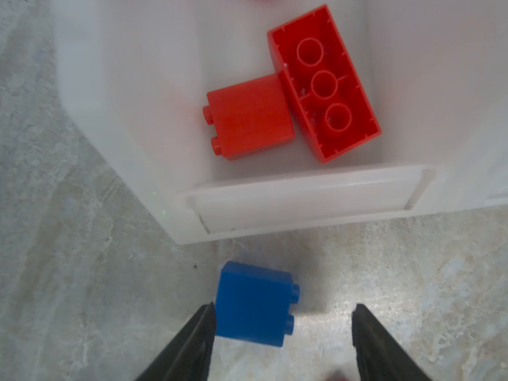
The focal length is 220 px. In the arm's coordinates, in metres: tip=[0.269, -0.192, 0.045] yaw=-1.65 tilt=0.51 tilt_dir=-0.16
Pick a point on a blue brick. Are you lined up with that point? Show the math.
Blue brick: at (254, 307)
Spot straight below the gripper: (283, 295)
Offset right in the image ~ -0.014 m
Offset up in the image ~ -0.005 m
Image right, in the arm's axes = (cos(yaw), sin(yaw)) = (cos(-1.65), sin(-1.65)) = (-0.079, -0.997)
Image up, in the arm's axes = (-sin(yaw), cos(yaw)) = (0.997, -0.079)
Move = offset right * image right + offset up * image up = -0.014 * (-0.079, -0.997) + (-0.005) * (0.997, -0.079) = (-0.004, 0.014) m
Goal = tip + move = (0.269, -0.192) + (-0.004, 0.014) = (0.265, -0.178) m
Length of the move = sqrt((-0.004)**2 + 0.014**2) = 0.015 m
Lined up (within 0.02 m)? 0.015 < 0.02, so yes
